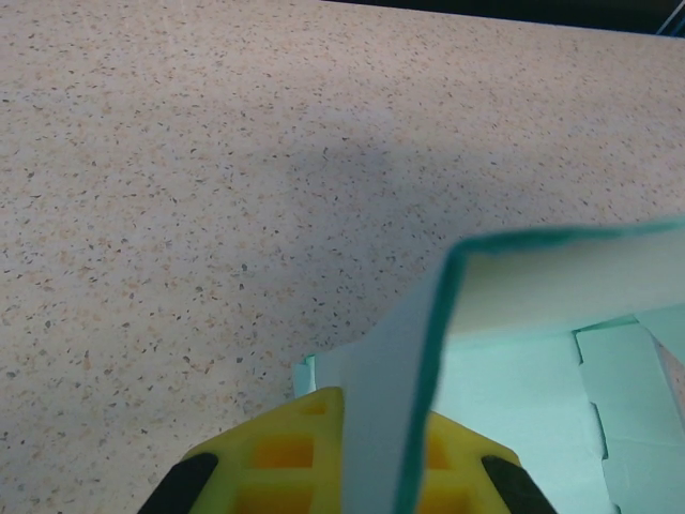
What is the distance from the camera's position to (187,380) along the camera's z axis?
20.1cm

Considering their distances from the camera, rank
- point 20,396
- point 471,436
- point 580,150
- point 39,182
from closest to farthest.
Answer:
point 471,436
point 20,396
point 39,182
point 580,150

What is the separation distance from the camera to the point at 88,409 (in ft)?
0.62

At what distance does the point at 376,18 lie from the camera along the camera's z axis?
0.37 meters

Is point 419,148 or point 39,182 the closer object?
point 39,182

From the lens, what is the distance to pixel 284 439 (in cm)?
7.1

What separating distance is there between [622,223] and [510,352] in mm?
167

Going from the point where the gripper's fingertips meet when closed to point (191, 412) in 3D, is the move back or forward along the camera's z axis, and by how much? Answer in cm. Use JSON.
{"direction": "forward", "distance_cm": 10.2}

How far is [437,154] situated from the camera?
0.985 feet

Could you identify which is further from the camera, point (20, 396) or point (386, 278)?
point (386, 278)

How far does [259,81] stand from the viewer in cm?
30.8

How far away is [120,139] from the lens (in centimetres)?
26.4

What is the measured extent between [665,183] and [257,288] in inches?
12.73

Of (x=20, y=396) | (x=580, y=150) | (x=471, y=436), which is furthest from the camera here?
(x=580, y=150)

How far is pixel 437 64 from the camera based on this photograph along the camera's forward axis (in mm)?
351

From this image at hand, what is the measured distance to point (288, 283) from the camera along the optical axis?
234mm

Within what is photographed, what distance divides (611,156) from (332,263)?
0.824 feet

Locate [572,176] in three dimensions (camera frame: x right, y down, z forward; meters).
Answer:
(0.173, -0.060, 0.311)

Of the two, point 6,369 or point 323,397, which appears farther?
point 6,369

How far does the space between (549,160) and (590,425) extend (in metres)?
0.20

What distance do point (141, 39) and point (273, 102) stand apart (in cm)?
11.5

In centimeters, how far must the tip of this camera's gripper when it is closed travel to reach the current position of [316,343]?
12.8

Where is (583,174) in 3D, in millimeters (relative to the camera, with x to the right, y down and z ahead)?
(184, -63, 315)

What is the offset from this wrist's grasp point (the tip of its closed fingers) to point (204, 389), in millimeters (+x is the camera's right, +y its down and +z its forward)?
(-68, 30, 108)

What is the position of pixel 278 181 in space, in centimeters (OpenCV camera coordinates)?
(-4.1, -4.8, 26.7)

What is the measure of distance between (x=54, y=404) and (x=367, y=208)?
19.4 centimetres

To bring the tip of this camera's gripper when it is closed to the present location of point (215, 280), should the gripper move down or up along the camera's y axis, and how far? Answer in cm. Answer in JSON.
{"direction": "up", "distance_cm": 2.1}
